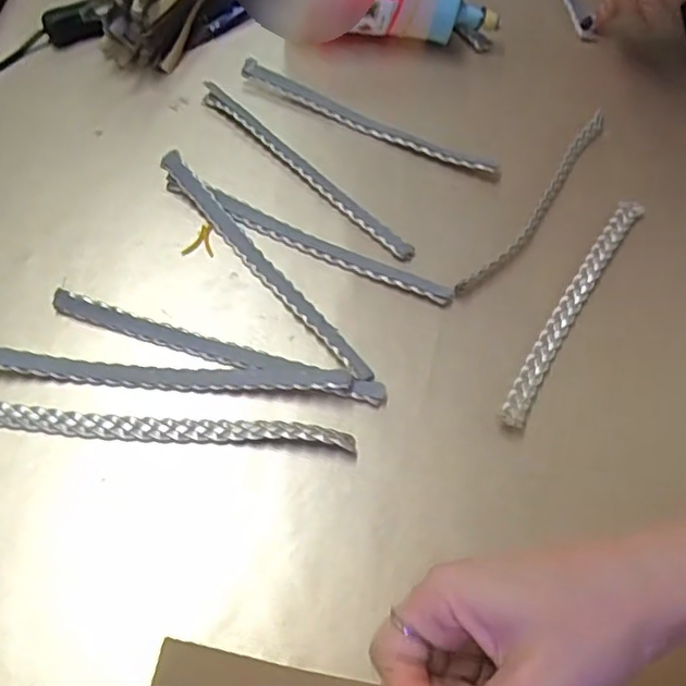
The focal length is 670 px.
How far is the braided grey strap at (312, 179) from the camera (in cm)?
43.5
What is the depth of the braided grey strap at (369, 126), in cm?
45.9
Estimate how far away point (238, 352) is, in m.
0.361
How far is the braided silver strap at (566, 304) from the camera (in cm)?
39.5
